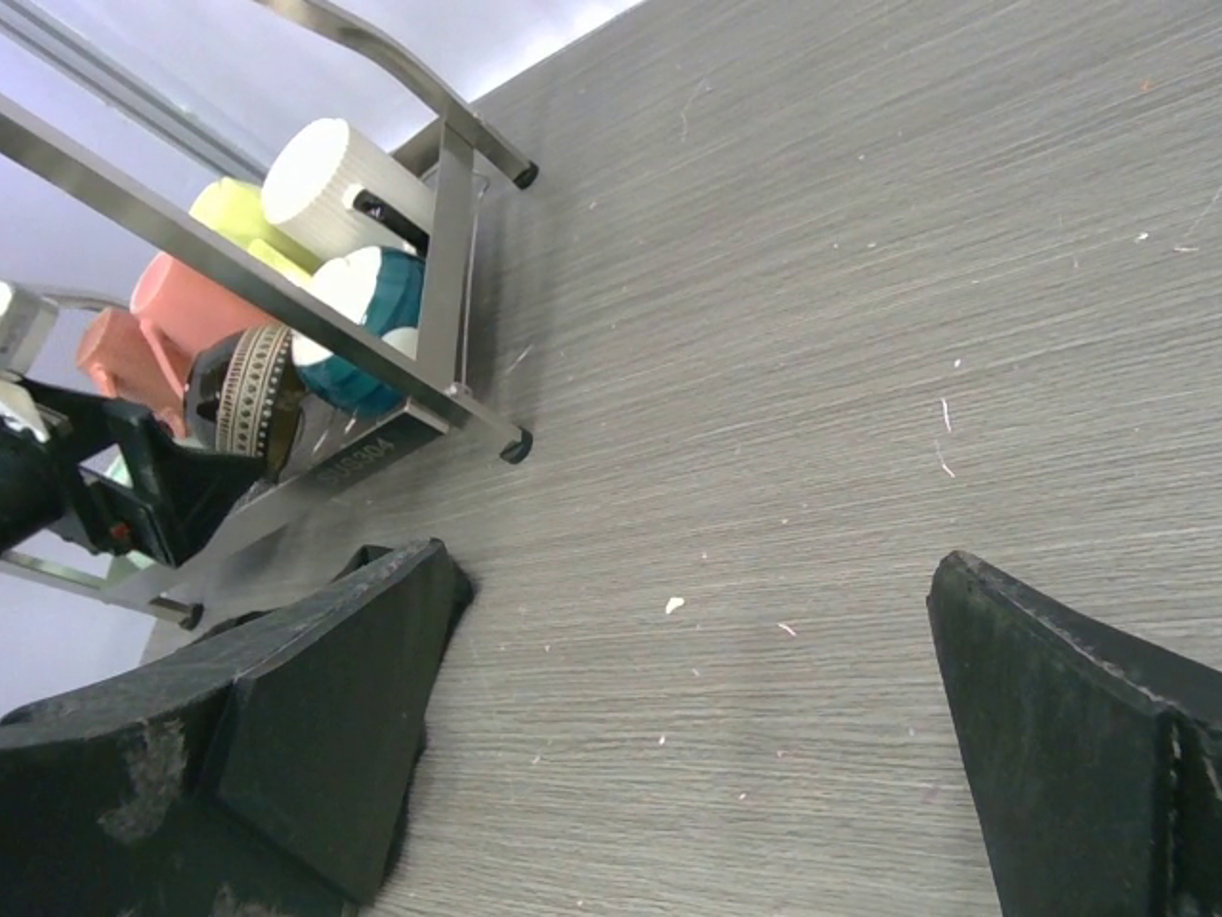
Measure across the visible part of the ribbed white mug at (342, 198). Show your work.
Actual span ≈ 11.1 cm
Edges: (281, 151), (411, 251)
Span in pixels = √((411 − 281)² + (251 − 151)²) = 164 px
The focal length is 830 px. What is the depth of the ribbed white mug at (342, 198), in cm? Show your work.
Distance = focal length × actual span / span in pixels = 830 × 11.1 / 164 = 56.2 cm
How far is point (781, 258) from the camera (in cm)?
45.1
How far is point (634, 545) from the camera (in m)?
0.43
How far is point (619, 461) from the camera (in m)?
0.46
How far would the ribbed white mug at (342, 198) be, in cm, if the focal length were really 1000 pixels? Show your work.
Distance = focal length × actual span / span in pixels = 1000 × 11.1 / 164 = 67.7 cm
